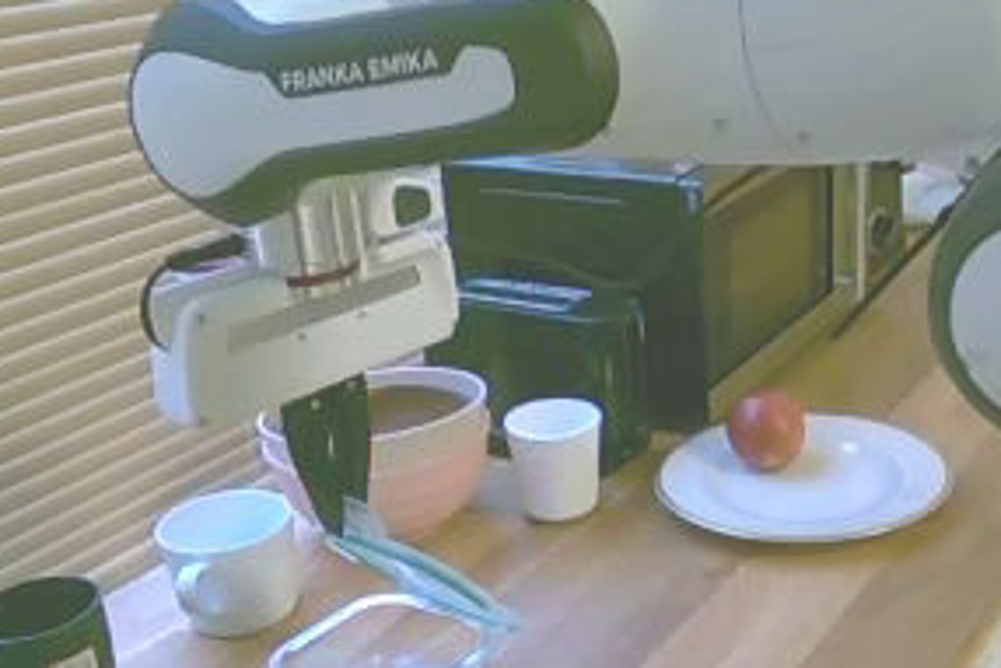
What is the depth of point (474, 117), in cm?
53.5
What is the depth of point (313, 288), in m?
0.767
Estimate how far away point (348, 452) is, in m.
0.839
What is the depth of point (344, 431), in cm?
83.3
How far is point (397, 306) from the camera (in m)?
0.828
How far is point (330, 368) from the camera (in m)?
0.803
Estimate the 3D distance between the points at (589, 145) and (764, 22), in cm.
8.2
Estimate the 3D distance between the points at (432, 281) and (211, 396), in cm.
16.3
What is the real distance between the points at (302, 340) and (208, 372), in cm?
6.2
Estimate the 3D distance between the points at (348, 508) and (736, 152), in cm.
40.1
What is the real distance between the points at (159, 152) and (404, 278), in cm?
22.9
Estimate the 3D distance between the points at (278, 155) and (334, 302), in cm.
21.1
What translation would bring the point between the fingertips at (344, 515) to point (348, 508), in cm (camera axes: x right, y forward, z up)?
0.5, -1.3, 0.4
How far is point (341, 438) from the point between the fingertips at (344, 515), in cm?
5.4
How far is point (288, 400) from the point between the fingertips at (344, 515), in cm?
9.2
